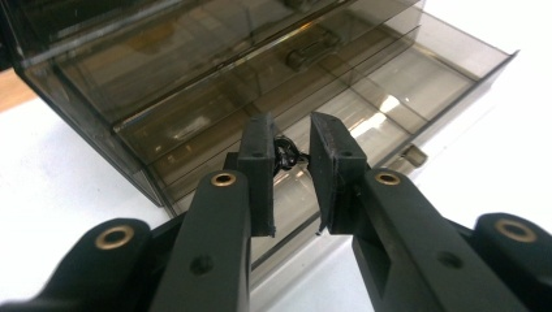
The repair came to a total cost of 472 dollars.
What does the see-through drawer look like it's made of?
Clear, tinted plastic

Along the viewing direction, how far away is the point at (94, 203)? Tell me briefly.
The point at (94, 203) sits 171 mm from the camera.

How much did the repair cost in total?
The repair cost 472 dollars in total.

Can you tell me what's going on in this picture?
A black two-fingered gripper is holding something small and dark in front of an open, see-through drawer on a white surface.

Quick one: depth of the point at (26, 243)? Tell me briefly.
The estimated depth of the point at (26, 243) from the camera is 159 mm.

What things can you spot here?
I can see black gripper fingers, a small dark object between them, a clear tinted drawer unit and a white surface.

